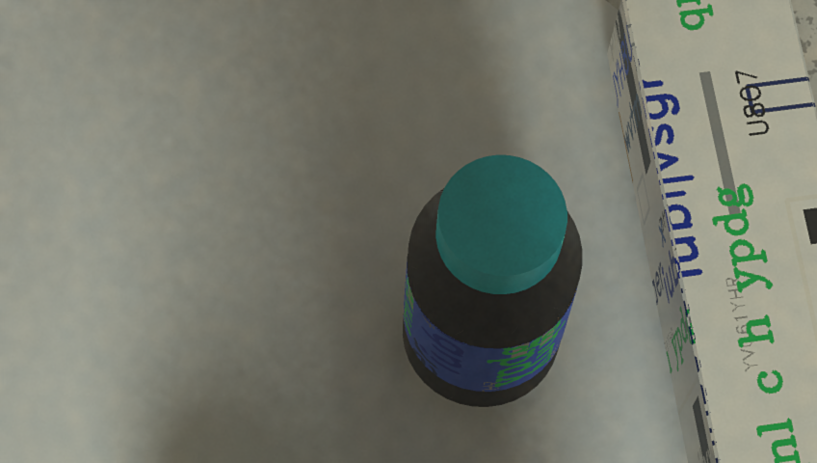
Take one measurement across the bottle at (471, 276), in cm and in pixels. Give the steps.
Physical span ≈ 4.1 cm
Edge pixels: (406, 263), (573, 297)
Apparent span = √((573 - 406)² + (297 - 263)²) = 170 px
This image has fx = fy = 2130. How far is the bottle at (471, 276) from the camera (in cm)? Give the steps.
Distance from the camera = focal length × physical span / apparent span = 2130 × 4.1 / 170 = 51.4 cm
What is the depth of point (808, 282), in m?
0.543
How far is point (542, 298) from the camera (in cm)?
50.7
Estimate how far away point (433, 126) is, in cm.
59.6
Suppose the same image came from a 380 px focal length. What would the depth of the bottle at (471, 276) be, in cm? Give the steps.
Distance from the camera = focal length × physical span / apparent span = 380 × 4.1 / 170 = 9.2 cm
